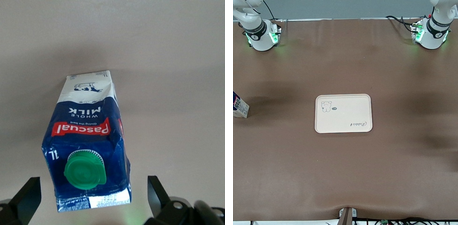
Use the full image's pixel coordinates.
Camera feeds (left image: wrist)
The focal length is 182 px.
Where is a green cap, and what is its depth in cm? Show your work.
Location: (85, 172)
Edges: (63, 174), (104, 166)
Size in the image = √((104 − 63)² + (174 − 166)²) = 42 px
Actual size ≈ 3.4 cm
Distance = focal length × actual size ÷ size in the image = 182 × 3.4 ÷ 42 = 14.7 cm
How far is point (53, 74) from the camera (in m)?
0.31
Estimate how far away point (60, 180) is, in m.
0.16
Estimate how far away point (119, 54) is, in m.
0.31
